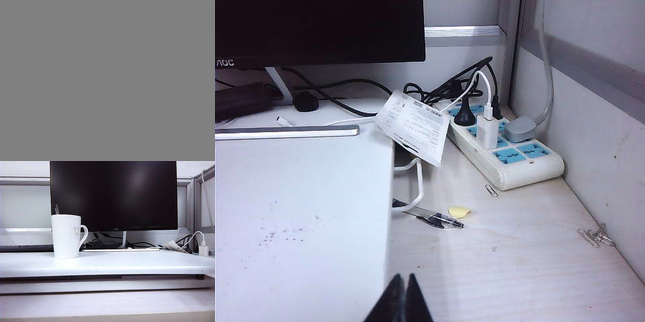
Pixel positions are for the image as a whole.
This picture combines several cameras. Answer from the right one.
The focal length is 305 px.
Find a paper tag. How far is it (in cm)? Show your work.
Position in the image: (415, 128)
Edge pixels: (383, 106), (444, 143)
Apparent span = √((444 - 383)² + (143 - 106)²) = 71 px
Real span ≈ 10.3 cm
Depth = focal length · real span / apparent span = 305 · 10.3 / 71 = 44.2 cm
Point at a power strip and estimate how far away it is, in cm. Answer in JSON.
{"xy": [504, 148], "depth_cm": 43.8}
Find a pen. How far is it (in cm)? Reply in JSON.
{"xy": [433, 217], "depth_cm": 35.9}
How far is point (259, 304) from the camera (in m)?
0.201
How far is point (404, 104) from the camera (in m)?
0.482
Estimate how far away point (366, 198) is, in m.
0.297
